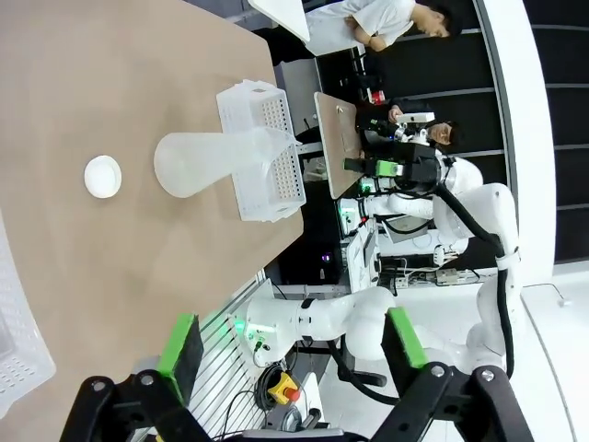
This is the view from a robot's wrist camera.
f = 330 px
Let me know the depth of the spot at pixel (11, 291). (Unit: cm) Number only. 20.0
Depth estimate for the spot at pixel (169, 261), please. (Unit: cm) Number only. 48.1
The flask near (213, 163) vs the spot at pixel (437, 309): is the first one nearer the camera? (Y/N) Y
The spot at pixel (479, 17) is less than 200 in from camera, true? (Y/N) Y
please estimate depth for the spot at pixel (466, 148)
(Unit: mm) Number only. 4004
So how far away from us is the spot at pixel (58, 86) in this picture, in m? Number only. 0.303
